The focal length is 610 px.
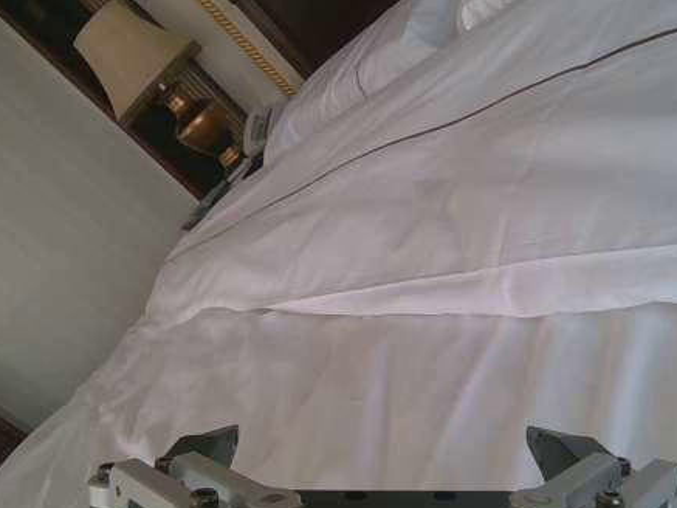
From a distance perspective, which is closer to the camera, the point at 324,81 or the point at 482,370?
the point at 482,370

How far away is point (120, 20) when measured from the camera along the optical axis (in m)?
2.191

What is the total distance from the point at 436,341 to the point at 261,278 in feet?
1.241

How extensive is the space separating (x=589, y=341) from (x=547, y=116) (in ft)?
0.586

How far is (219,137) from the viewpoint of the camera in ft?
7.907

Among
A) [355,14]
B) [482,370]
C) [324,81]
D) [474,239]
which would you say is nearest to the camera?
[482,370]

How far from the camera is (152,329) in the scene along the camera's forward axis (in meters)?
1.323

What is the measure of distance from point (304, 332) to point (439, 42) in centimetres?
75.7

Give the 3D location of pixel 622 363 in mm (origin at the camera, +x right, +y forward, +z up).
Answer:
(139, 290, -54)

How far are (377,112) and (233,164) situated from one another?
5.719ft

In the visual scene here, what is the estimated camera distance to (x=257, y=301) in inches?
30.08

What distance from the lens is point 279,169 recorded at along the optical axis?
1.049 metres

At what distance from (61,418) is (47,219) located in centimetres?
218.7

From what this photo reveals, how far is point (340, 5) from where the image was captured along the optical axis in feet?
5.860

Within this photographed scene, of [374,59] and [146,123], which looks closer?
[374,59]

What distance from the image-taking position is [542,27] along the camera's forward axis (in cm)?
53.1

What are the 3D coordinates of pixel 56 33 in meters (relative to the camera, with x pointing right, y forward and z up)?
(-1.462, 3.265, 1.142)

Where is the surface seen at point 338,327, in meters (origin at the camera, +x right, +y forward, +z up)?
(0.000, 0.583, -0.071)

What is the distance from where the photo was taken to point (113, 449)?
0.840m

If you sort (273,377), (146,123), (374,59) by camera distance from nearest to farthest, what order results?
(273,377), (374,59), (146,123)

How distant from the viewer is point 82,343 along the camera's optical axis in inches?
128.01

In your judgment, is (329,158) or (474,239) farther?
(329,158)

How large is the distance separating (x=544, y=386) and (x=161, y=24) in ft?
8.071
